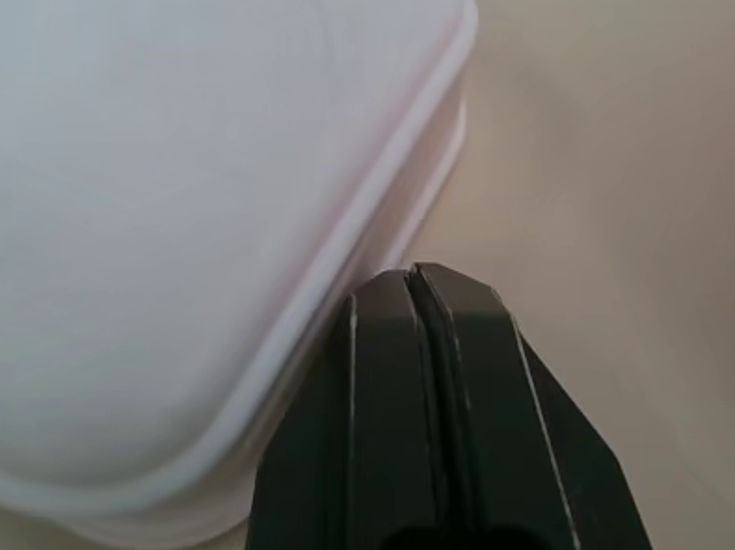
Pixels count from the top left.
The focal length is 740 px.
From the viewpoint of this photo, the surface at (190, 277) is 7.7 cm away.
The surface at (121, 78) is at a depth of 9.3 cm.
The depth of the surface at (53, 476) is 7.0 cm.
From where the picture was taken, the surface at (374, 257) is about 8.7 cm away.
